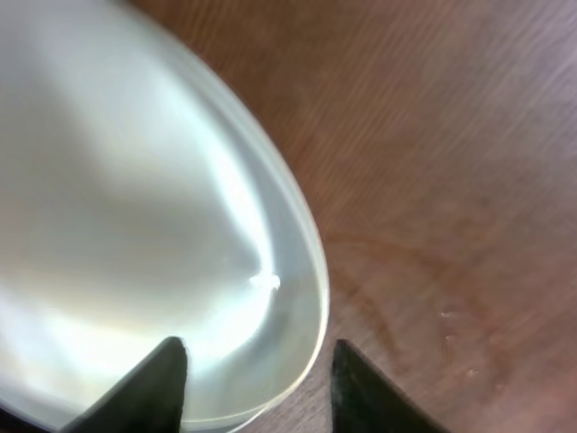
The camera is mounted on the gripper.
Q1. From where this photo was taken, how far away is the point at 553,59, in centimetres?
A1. 11.5 centimetres or so.

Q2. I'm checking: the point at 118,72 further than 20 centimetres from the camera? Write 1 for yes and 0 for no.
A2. 0

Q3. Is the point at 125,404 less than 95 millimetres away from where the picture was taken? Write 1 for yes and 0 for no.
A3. 1

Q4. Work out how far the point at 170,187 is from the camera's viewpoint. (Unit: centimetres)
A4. 14.2 centimetres or so.

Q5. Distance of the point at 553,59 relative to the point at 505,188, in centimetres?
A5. My estimate is 4.0 centimetres.

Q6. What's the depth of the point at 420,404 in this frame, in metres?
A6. Its depth is about 0.188 metres.

